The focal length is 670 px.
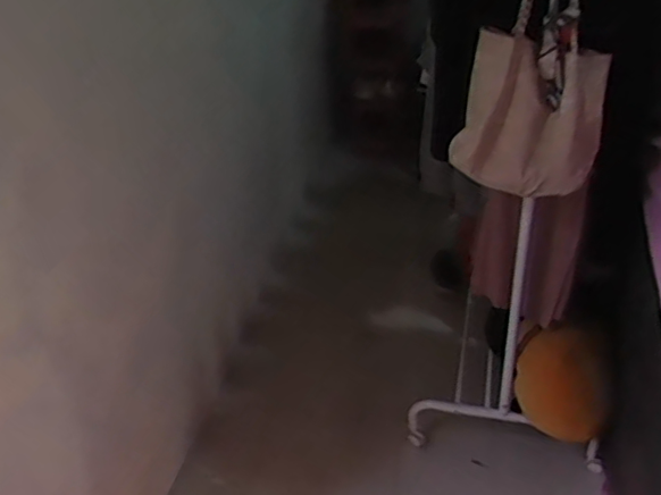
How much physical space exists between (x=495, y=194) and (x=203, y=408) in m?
1.072

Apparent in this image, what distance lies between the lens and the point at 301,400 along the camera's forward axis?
6.712 ft

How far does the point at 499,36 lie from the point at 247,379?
1.331 m

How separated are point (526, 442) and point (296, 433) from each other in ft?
2.139

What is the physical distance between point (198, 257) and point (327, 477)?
0.738 meters

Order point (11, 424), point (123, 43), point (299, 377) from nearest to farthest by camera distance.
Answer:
point (11, 424), point (123, 43), point (299, 377)

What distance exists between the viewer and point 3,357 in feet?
3.570

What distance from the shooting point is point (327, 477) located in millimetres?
1811

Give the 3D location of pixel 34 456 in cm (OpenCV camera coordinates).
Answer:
(-52.1, 36.9, 117.6)

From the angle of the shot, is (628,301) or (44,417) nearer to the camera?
(44,417)

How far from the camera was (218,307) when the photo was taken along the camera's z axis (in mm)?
2102

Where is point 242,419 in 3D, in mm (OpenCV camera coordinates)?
(-258, 505, 1960)

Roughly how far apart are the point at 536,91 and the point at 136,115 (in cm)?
93.5

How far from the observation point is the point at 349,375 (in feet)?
6.930

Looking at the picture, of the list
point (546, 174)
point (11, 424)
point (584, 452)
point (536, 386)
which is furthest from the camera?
point (584, 452)

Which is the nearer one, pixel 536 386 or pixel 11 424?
pixel 11 424

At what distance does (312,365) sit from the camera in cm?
215.3

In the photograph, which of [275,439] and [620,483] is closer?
[620,483]

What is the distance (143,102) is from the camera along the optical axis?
5.230 ft

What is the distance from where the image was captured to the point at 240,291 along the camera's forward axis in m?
2.226

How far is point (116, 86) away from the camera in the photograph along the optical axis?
1531 mm

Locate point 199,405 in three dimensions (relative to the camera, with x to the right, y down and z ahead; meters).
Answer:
(-0.376, 0.454, 1.914)

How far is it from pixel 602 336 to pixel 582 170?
0.540m
